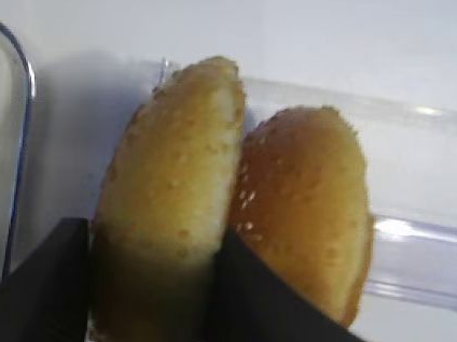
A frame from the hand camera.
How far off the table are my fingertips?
approximately 11.5 centimetres
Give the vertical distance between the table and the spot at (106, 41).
approximately 0.0 centimetres
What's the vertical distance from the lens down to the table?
approximately 23.4 centimetres
